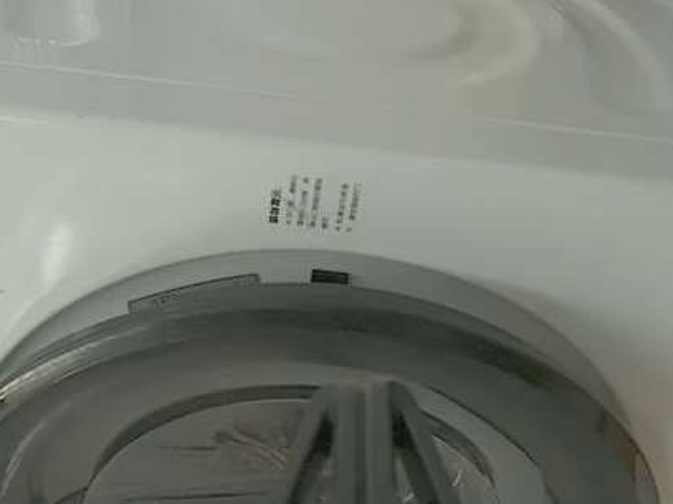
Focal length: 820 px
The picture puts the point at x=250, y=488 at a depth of 0.562 m.
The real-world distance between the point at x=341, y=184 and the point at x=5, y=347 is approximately 0.233 m.
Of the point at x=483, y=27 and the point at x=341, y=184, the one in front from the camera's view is the point at x=341, y=184.
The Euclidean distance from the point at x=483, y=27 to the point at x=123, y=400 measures 0.392 m.
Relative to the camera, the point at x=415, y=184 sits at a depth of 0.438 m.
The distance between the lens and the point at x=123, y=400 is 0.474 m.
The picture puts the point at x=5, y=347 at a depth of 0.493 m.
